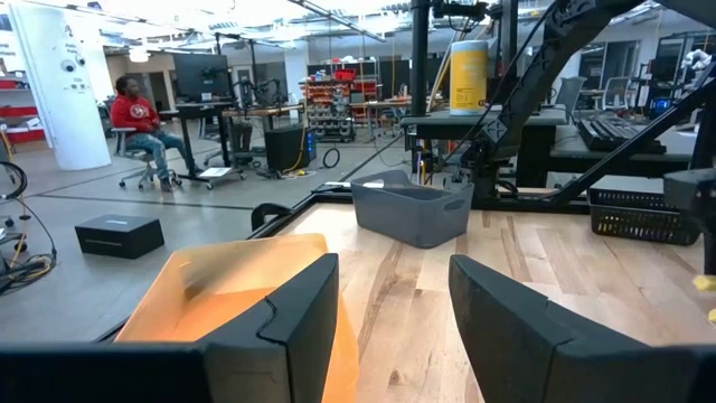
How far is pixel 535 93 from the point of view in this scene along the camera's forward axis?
1.952 ft

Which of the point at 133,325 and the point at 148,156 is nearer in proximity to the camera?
the point at 133,325

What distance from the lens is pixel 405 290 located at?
48.2cm

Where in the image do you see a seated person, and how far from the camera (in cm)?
(135, 116), 345.7 cm

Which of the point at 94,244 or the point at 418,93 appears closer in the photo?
the point at 418,93

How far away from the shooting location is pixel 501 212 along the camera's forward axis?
0.74 metres

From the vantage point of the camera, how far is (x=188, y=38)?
456.2 cm

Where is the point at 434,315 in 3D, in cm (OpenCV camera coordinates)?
(8.7, 13.0, 42.8)

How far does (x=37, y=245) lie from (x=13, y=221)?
62.7 cm

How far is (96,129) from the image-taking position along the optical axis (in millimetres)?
4111

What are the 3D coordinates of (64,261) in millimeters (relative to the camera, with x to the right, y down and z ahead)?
(-1983, 374, 2392)

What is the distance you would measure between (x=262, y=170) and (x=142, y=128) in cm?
120.9

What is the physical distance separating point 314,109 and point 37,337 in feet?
11.56

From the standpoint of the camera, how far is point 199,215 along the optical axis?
9.602ft

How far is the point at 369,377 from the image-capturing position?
336mm

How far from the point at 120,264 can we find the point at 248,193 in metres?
1.27

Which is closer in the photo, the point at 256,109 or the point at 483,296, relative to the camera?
the point at 483,296

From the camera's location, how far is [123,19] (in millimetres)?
4407
